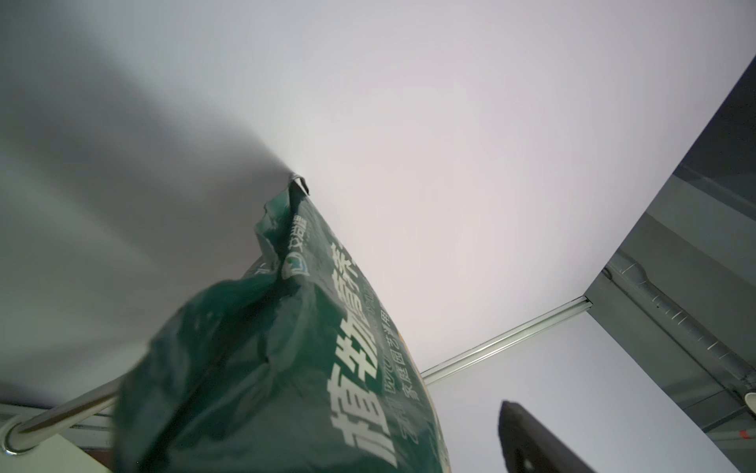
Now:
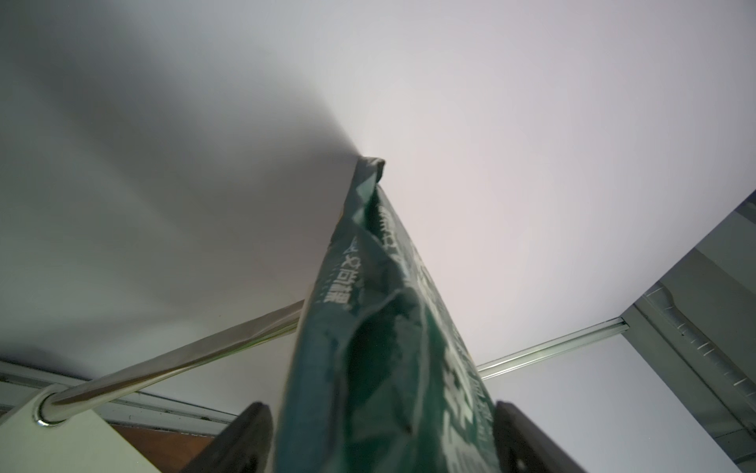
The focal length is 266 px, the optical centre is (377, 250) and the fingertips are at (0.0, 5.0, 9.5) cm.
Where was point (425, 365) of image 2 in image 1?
[304, 326]
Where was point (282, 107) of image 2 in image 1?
[209, 135]
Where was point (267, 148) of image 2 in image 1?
[203, 172]
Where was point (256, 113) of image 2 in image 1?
[186, 143]
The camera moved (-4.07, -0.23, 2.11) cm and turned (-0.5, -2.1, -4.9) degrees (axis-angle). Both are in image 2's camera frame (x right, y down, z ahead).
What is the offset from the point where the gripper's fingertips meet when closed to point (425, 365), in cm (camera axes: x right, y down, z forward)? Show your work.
In image 1: (304, 326)
Lens distortion: small
Without the rotation = (304, 326) rotated by (0.5, 2.1, 4.9) degrees = (309, 317)
Parallax in x = 309 - 425 = -116 px
Pixels from centre = 309 - 377 = -68 px
Depth = (focal length * move right - pixels from centre * move ahead) / parallax = (266 * (-4.07) - (-68) * 2.11) / (-116) = (-1082.62 - (-143.48)) / (-116) = -939.14 / (-116) = 8.1 cm
Right of the camera ~ 1.5 cm
Down from the camera ~ 3.2 cm
Offset = (right, down, depth) - fingertips = (1.5, 3.2, 8.1) - (0.0, 5.0, 9.5) = (1.5, -1.8, -1.4) cm
Would closing now pinch that exact spot? no
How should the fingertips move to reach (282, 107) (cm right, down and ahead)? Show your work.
In image 1: (209, 135)
Lens distortion: small
Without the rotation = (209, 135) rotated by (0.5, 2.1, 4.9) degrees = (232, 121)
Parallax in x = 232 - 282 = -50 px
Pixels from centre = 232 - 377 = -145 px
Depth = (focal length * move right - pixels from centre * move ahead) / parallax = (266 * (-4.07) - (-145) * 2.11) / (-50) = (-1082.62 - (-305.95)) / (-50) = -776.67 / (-50) = 15.5 cm
Right of the camera ~ -5.6 cm
Down from the camera ~ -7.9 cm
Offset = (right, down, depth) - fingertips = (-5.6, -7.9, 15.5) - (0.0, 5.0, 9.5) = (-5.6, -12.9, 6.0) cm
Would closing now pinch that exact spot? no
